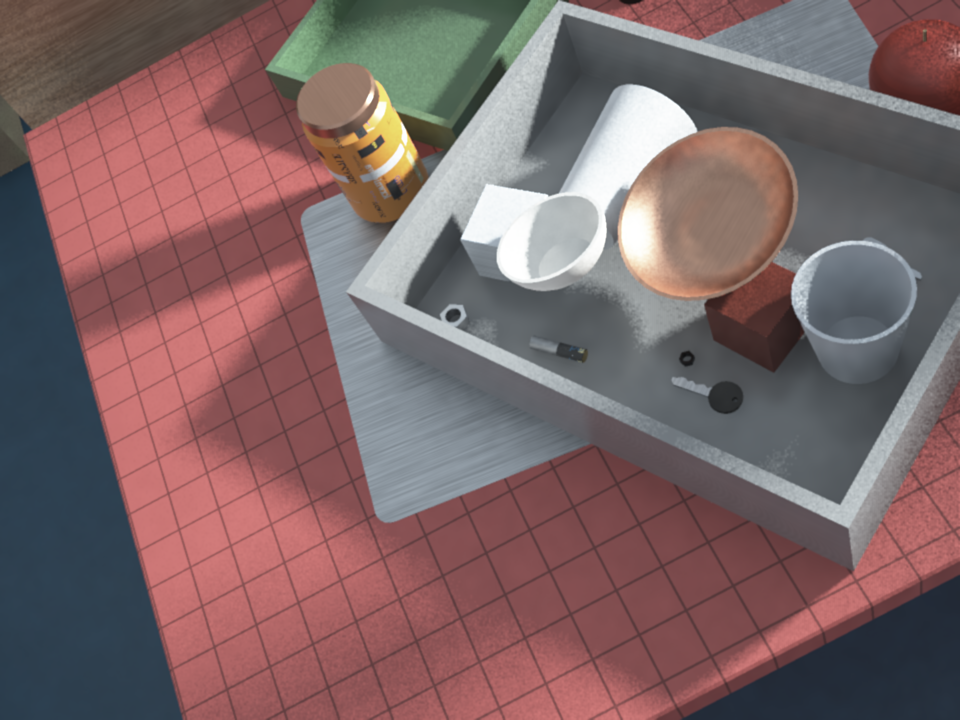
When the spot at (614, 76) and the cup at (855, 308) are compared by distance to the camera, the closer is the cup at (855, 308).
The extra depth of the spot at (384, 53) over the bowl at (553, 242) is 21.8 centimeters.
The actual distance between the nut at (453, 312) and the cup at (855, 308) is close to 30.0 centimeters.
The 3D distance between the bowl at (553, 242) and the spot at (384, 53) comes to 32.2 centimeters.
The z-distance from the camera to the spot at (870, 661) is 141.9 centimeters.
